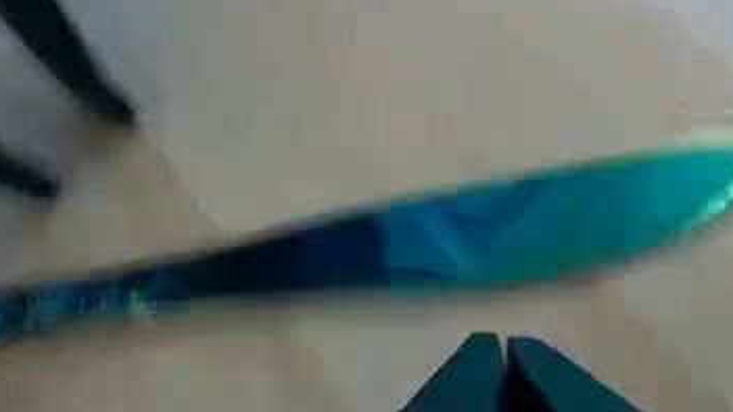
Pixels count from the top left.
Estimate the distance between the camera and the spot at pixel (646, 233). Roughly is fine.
10 centimetres
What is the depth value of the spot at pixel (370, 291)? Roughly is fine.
11 centimetres
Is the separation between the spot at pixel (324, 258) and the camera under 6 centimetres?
No
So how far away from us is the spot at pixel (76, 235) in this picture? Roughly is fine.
14 centimetres
